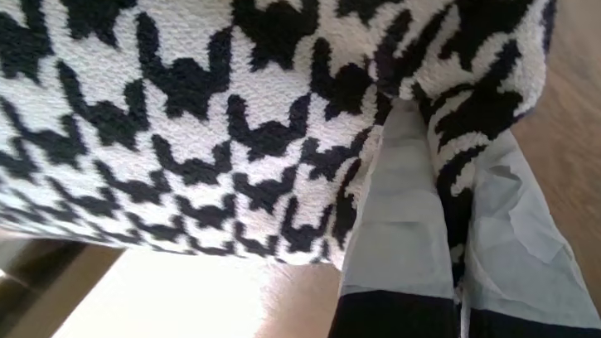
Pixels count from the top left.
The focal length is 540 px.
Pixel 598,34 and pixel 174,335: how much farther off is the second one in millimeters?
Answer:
904 mm
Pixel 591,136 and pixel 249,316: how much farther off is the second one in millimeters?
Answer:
552 mm
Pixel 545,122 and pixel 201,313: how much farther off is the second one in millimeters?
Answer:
647 mm
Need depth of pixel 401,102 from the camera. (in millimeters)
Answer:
116 mm
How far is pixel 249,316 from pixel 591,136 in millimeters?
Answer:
660 mm
